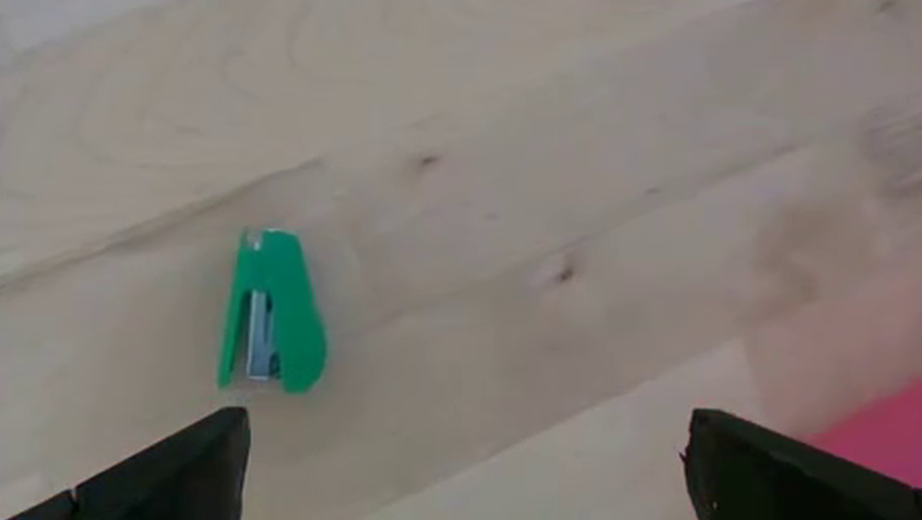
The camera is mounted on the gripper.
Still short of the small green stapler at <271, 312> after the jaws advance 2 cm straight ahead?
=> yes
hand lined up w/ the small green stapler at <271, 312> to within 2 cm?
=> no
